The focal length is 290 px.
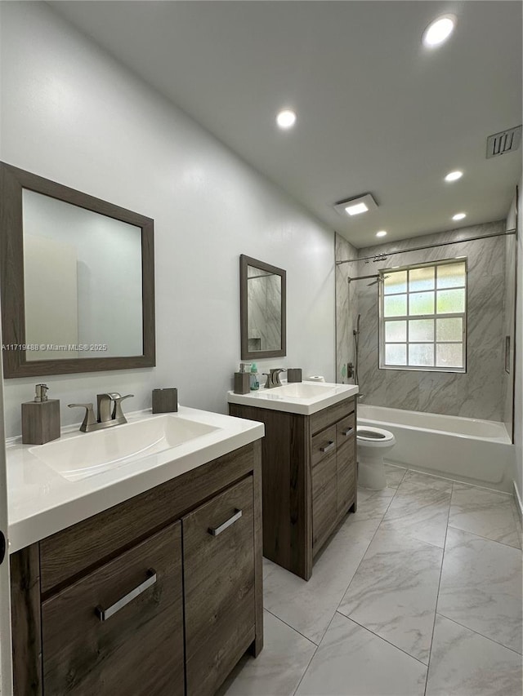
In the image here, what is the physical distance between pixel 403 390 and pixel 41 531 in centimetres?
384

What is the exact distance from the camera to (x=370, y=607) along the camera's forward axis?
1.39 metres

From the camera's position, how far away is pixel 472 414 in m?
3.24

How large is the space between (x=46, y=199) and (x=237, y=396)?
4.12 ft

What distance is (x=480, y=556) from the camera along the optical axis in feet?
5.63

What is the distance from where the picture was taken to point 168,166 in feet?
4.98

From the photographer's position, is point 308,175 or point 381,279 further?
point 381,279

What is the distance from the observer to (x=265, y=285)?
2.18 m

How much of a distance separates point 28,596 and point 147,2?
1858 millimetres

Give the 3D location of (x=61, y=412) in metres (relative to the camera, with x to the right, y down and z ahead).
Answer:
(-0.76, 0.24, 1.11)

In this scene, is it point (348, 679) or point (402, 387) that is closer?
point (348, 679)

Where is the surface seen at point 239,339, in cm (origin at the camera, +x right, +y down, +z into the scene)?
(-14, -5, 196)

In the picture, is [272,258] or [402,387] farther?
[402,387]

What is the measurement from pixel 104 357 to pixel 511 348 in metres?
3.23

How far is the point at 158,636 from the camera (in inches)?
31.0

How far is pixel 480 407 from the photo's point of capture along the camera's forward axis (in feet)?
10.5

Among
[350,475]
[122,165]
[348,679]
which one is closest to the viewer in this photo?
[348,679]

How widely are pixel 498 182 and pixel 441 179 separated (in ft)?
1.53

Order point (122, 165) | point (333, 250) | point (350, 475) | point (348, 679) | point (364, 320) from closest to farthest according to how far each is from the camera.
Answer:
point (348, 679) < point (122, 165) < point (350, 475) < point (333, 250) < point (364, 320)

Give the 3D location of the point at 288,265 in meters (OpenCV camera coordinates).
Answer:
(0.23, -0.70, 2.48)

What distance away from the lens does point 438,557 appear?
5.60 feet

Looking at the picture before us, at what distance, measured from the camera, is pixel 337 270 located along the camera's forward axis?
3.33 m

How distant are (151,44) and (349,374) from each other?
3322 millimetres
